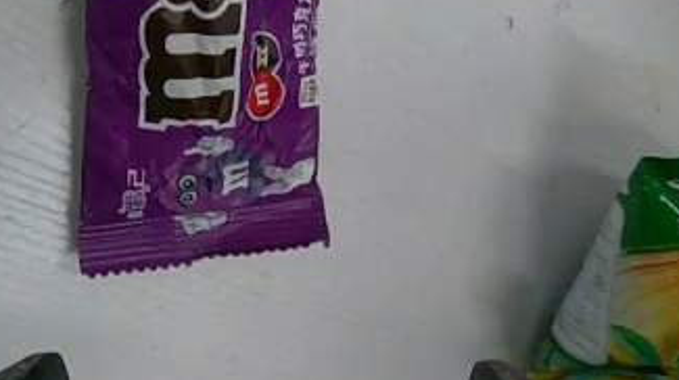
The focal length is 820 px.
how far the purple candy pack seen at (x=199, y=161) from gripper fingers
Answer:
~6.3 cm
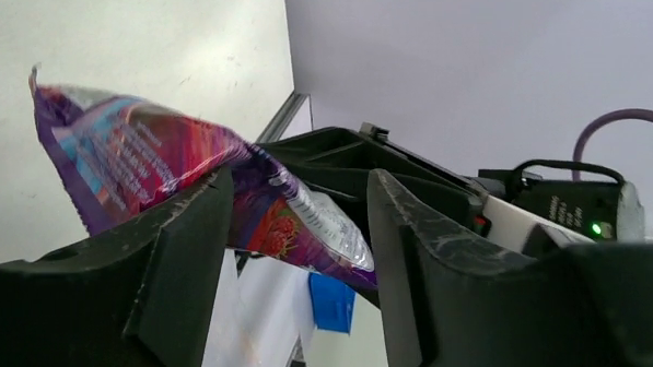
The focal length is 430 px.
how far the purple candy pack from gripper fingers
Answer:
~5.7 cm
